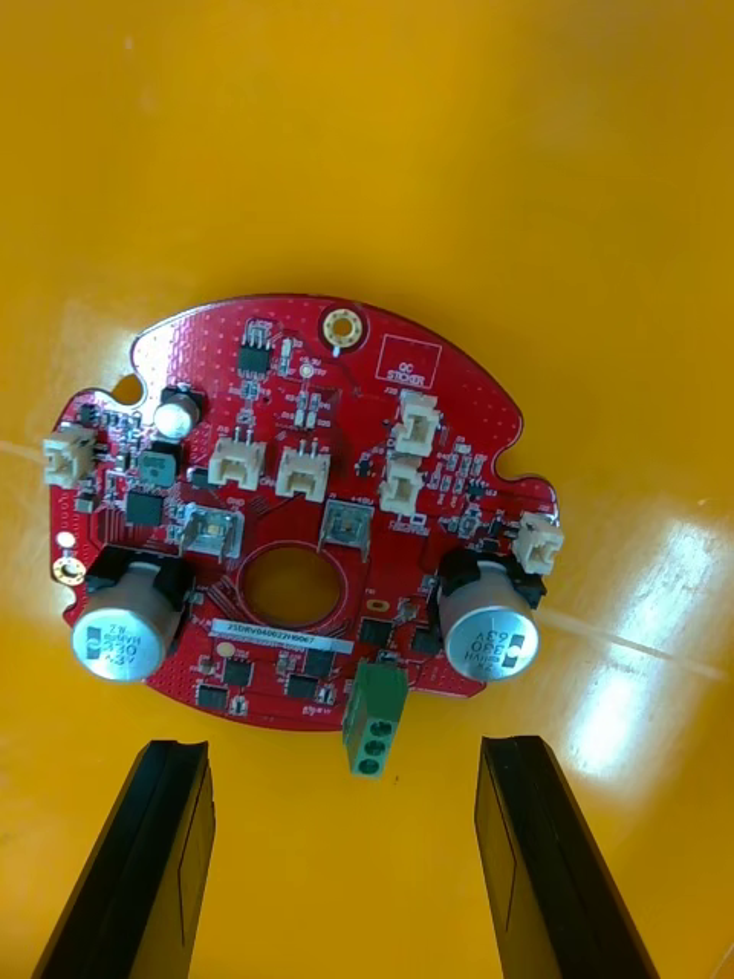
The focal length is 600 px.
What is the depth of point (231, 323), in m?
0.094
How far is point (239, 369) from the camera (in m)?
0.096
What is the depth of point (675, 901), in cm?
14.9
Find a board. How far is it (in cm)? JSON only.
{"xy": [305, 507], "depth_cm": 10.7}
